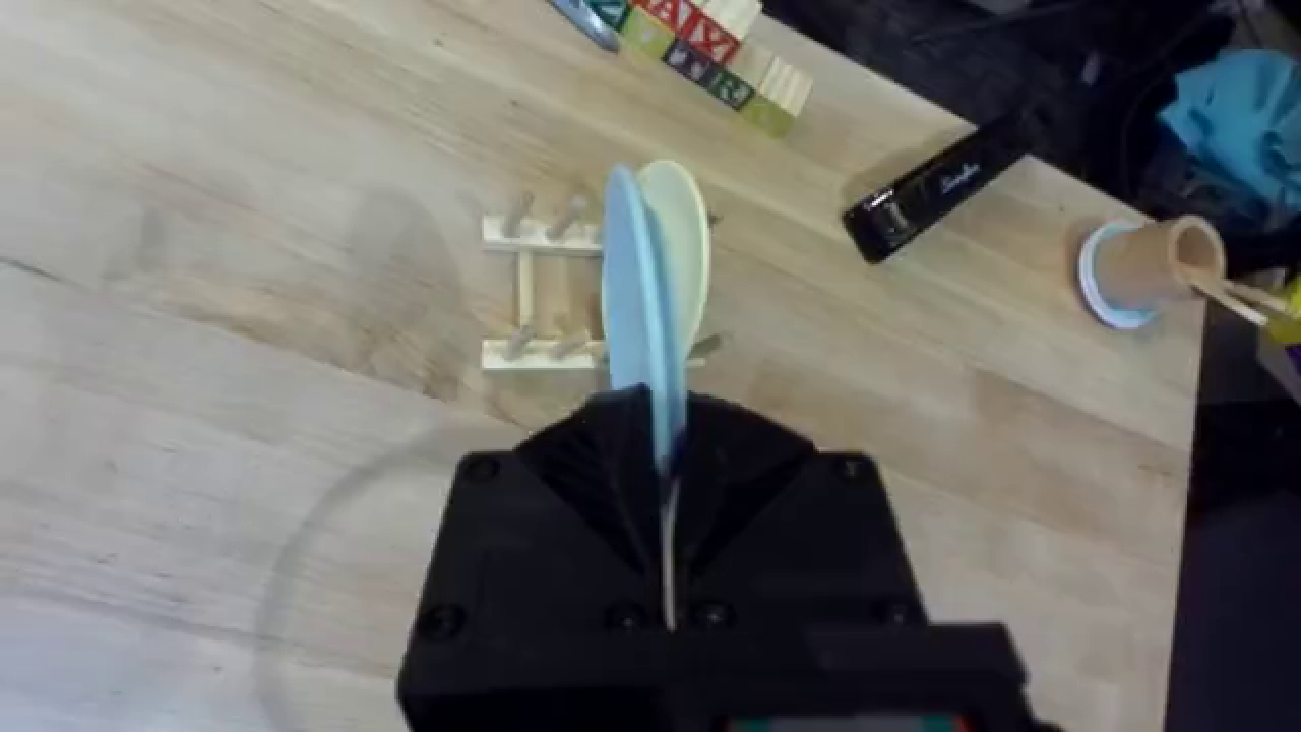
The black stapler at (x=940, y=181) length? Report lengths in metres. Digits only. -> 0.140
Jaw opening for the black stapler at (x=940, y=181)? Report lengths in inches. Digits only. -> 1.3
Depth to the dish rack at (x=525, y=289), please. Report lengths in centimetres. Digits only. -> 40.9
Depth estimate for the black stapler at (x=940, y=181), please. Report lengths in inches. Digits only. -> 17.7
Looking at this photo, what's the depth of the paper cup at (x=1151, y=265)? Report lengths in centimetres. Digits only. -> 51.1
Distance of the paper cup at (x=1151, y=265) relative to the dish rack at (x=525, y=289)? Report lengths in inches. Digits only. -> 16.7
